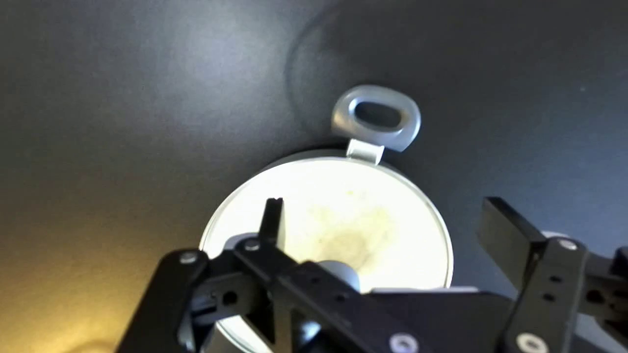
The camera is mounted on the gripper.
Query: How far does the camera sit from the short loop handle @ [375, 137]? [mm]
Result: 336
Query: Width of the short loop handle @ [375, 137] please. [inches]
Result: 2.1
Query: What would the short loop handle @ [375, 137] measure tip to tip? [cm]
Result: 8.0
